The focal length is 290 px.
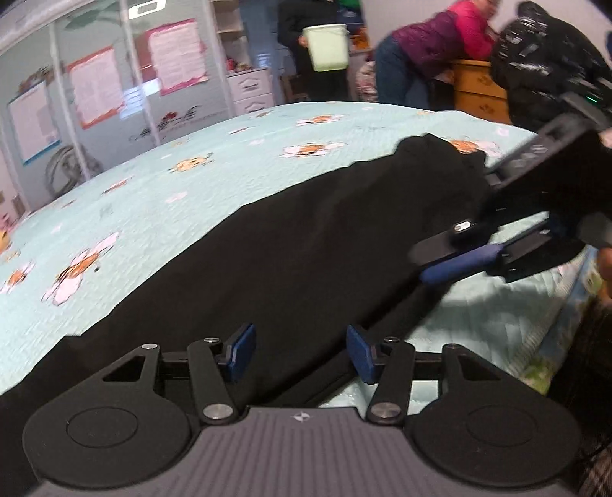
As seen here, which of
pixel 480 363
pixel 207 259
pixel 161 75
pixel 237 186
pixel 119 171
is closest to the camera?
pixel 480 363

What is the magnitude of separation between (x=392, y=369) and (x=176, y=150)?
1.187m

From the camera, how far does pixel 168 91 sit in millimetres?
1860

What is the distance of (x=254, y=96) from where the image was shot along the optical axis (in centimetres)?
221.7

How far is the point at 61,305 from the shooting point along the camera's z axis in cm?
29.0

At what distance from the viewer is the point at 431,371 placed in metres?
0.087

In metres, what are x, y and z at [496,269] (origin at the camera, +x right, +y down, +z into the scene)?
(0.131, 0.006, 0.159)

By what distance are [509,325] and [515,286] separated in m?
0.046

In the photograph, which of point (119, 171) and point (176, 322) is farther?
point (119, 171)

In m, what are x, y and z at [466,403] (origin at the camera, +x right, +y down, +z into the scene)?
(0.041, 0.036, 0.057)

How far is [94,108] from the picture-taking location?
1.608 meters

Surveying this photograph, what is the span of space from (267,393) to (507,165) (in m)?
0.191

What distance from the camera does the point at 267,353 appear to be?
0.630 ft

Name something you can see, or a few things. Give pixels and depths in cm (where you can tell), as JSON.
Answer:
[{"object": "pale blue flowered quilt", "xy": [184, 191], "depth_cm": 53.9}, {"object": "yellow cabinet", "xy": [477, 84], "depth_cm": 103.5}, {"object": "pale green bucket", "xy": [328, 45]}, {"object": "long black garment", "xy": [286, 236], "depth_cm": 28.3}, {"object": "pink jacket", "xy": [440, 42], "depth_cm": 95.9}]

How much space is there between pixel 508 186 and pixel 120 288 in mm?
381

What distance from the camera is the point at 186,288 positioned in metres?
0.254

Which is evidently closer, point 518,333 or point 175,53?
point 518,333

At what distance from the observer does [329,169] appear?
478mm
